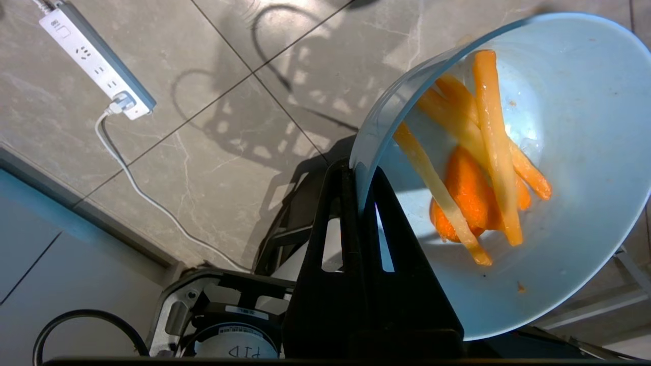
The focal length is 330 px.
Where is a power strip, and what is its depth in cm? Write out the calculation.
Pixel: (64, 23)
Endpoints: (86, 73), (111, 49)
Size in the image = √((111 − 86)² + (73 − 49)²) = 35 px
Actual size ≈ 6.5 cm
Distance from the camera = focal length × actual size ÷ size in the image = 330 × 6.5 ÷ 35 = 61.3 cm
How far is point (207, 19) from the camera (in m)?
0.58
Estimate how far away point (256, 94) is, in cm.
67.0
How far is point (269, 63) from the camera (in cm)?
62.8
